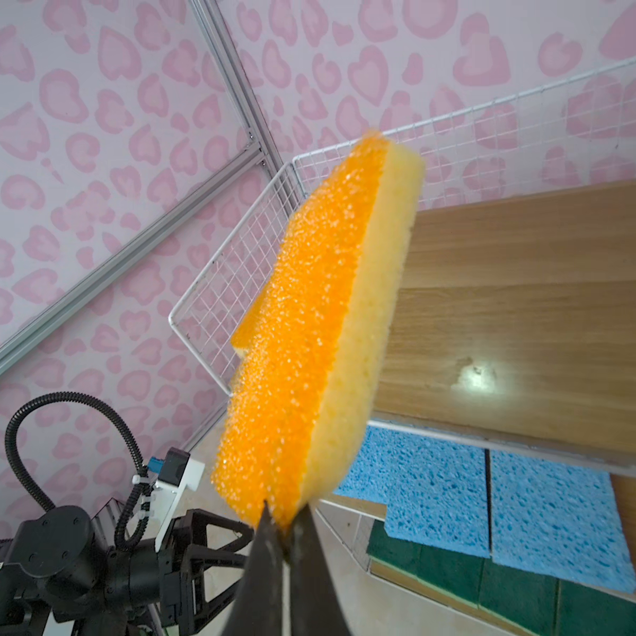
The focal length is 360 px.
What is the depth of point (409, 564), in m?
0.467
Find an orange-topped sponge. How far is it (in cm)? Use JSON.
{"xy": [305, 382], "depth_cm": 8.9}
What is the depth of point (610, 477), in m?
0.264
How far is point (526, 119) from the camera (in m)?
0.435
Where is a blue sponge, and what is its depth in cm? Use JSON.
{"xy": [435, 515], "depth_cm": 28.5}
